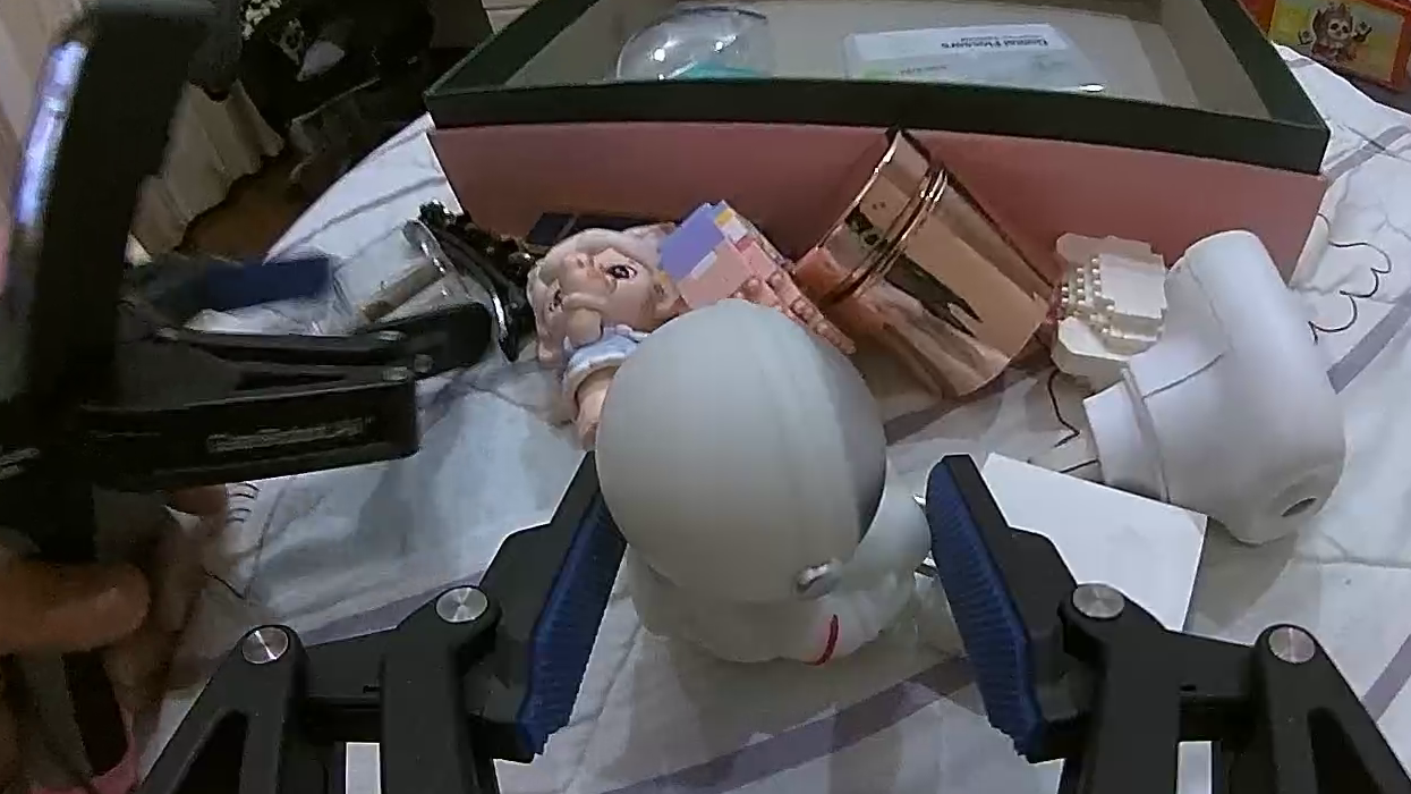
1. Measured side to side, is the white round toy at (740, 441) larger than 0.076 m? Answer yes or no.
no
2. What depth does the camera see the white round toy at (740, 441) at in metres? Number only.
0.087
